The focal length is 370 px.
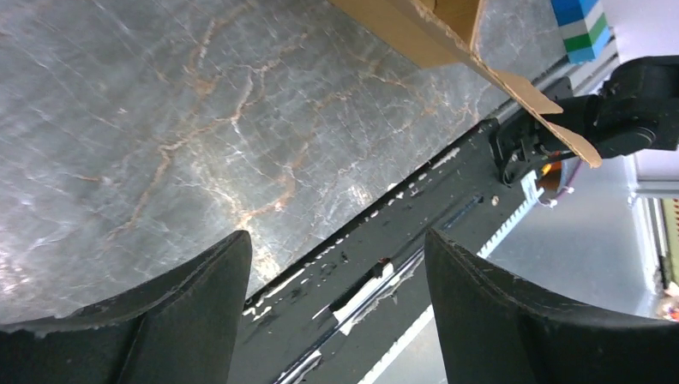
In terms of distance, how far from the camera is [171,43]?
0.720 ft

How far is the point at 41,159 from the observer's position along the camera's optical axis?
0.612 ft

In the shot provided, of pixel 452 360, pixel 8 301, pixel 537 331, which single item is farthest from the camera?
pixel 8 301

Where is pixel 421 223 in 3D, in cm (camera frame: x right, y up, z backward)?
(7.7, -2.9, -34.9)

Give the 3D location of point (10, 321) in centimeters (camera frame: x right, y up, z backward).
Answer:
(-16.2, -6.4, -18.2)

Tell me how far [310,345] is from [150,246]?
13.9 cm

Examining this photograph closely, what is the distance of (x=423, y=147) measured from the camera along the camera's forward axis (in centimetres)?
34.8

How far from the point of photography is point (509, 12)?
0.424m

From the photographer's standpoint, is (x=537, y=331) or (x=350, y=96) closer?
(x=537, y=331)

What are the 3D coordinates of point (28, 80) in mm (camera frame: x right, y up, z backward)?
(-154, 56, -182)

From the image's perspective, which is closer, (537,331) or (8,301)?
(537,331)

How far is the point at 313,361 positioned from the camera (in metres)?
0.282

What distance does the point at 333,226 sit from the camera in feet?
0.956

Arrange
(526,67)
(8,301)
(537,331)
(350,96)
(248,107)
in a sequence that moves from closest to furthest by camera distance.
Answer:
(537,331), (8,301), (248,107), (350,96), (526,67)

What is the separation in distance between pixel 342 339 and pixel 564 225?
0.391 metres

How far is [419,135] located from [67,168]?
0.268m

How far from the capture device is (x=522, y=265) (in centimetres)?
46.0

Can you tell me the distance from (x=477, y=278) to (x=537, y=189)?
1.457ft

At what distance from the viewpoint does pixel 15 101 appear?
18.0 centimetres

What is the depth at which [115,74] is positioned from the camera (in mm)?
203

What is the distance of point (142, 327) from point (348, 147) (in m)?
0.242

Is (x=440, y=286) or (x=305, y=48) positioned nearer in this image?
(x=440, y=286)
